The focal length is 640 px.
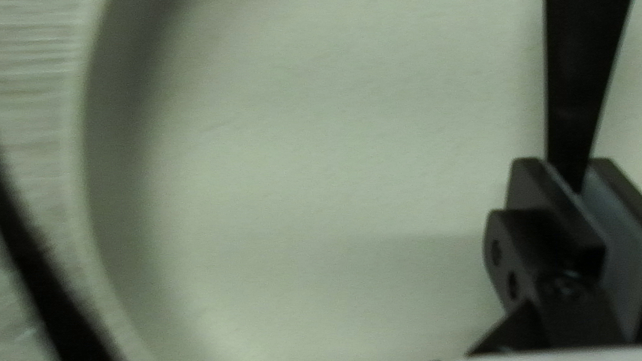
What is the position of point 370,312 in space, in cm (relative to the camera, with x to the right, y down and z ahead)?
(1.6, 4.3, 20.9)

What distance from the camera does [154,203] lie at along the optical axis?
0.19m

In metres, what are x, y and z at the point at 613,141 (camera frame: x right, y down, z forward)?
(0.083, -0.011, 0.187)

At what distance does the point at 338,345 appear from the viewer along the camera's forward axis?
0.705ft

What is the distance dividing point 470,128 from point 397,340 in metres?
0.08

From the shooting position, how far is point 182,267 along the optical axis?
7.78 inches

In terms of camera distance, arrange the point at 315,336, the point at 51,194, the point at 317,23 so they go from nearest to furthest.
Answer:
1. the point at 317,23
2. the point at 51,194
3. the point at 315,336

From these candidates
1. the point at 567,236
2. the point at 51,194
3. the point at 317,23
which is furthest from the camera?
the point at 51,194

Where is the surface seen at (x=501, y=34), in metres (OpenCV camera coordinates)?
(0.046, -0.038, 0.171)

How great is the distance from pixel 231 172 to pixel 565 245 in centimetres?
9.4

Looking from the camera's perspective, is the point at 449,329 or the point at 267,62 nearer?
the point at 267,62

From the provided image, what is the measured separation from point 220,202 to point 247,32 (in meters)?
0.05

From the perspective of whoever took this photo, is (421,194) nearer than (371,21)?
No

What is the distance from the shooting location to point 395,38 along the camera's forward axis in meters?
0.17

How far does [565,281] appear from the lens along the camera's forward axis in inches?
4.76

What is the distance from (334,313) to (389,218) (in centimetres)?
3.9

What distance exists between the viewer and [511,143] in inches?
7.31

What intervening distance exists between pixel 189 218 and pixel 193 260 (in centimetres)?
1.5

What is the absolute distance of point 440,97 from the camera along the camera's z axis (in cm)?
17.8

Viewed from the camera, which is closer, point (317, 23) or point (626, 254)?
point (626, 254)

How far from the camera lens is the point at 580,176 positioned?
15.6 cm

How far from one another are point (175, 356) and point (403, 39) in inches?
4.69

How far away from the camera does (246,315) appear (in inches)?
8.16
